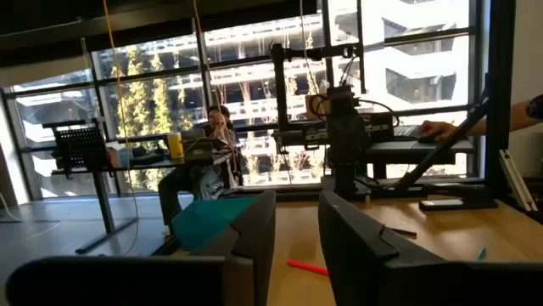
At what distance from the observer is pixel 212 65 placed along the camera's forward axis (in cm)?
308.7

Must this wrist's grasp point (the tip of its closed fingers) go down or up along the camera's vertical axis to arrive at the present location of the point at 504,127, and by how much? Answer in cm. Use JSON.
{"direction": "up", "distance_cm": 8.5}

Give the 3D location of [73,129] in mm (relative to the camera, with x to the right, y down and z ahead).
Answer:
(-1636, -215, 2219)

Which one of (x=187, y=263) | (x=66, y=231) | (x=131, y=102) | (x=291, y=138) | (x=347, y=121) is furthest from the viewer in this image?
(x=131, y=102)

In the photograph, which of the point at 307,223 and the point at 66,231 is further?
the point at 66,231

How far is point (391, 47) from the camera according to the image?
2.908 m

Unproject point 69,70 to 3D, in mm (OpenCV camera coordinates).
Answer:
(-2389, -1004, 3183)

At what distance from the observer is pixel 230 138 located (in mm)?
2469

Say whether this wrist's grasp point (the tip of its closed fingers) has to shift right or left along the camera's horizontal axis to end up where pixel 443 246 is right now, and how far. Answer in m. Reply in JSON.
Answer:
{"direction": "right", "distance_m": 0.288}

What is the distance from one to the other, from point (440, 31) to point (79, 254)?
13.335ft

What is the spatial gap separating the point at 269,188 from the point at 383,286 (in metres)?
0.825

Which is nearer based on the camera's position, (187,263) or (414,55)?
(187,263)

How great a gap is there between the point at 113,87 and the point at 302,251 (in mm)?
3509

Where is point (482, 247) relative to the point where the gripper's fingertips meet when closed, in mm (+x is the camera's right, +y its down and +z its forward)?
(346, 138, 356)

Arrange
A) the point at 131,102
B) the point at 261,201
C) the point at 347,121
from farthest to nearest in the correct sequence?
1. the point at 131,102
2. the point at 347,121
3. the point at 261,201

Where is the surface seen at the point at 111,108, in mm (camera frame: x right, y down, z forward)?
(-1966, -575, 3302)

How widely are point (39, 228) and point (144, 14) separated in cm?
263.0

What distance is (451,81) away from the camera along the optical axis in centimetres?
287.4

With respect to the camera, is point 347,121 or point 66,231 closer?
point 347,121

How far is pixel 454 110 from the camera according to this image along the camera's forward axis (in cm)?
293.6

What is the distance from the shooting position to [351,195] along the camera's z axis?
73.7cm

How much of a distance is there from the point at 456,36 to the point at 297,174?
2.181 metres

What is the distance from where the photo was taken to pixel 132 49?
3135mm

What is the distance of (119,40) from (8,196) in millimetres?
2513

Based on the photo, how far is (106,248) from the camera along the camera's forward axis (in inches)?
97.14

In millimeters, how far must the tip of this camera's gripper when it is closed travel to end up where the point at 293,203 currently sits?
676

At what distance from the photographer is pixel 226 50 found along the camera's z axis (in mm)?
3035
